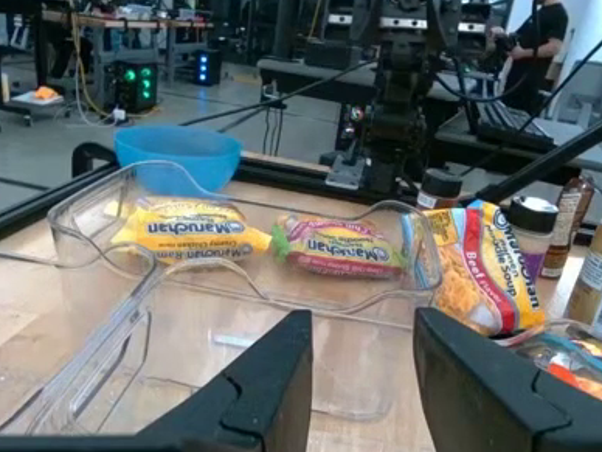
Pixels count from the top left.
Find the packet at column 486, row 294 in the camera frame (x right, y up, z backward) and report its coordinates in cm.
(14.4, -4.7, -41.6)

